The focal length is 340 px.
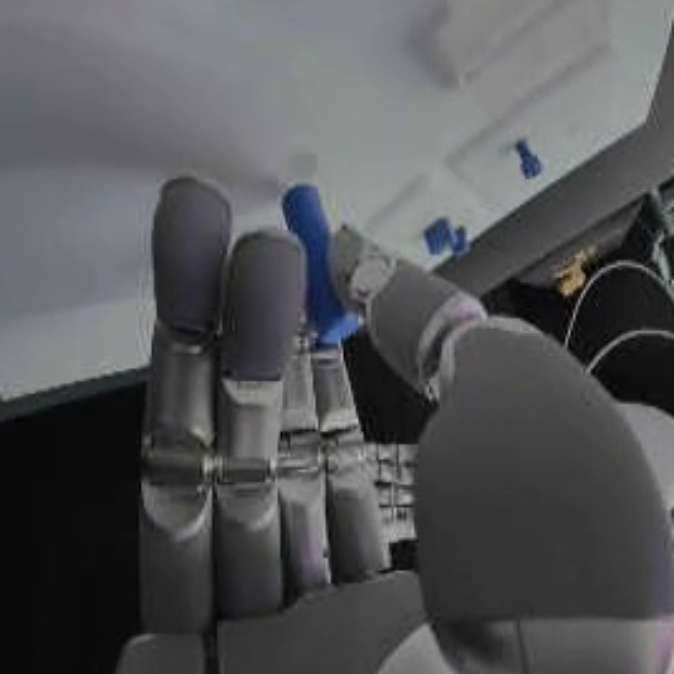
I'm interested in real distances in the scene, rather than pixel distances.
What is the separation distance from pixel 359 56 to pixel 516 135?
0.413ft

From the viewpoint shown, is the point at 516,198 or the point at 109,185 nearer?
the point at 109,185

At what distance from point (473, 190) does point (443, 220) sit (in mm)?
29

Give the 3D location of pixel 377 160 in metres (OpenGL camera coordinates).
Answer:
(0.019, 0.073, -0.165)

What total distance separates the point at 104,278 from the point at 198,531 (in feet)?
0.384

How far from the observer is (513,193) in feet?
0.868

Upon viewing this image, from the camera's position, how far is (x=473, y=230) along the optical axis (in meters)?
0.313

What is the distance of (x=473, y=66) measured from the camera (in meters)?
0.124

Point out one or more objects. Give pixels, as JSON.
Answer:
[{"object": "board", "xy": [122, 76]}, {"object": "small blue peg", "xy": [311, 256]}]

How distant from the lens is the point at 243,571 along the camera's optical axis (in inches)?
3.12

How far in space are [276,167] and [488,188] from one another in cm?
17.3

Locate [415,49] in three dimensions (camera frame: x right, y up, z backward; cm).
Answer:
(2.6, 8.8, -11.0)

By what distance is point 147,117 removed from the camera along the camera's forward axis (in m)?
0.092

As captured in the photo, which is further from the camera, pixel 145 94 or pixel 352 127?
pixel 352 127

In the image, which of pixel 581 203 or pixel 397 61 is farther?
pixel 581 203

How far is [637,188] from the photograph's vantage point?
1.303ft

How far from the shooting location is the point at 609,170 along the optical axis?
298 mm

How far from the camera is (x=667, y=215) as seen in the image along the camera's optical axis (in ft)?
2.368
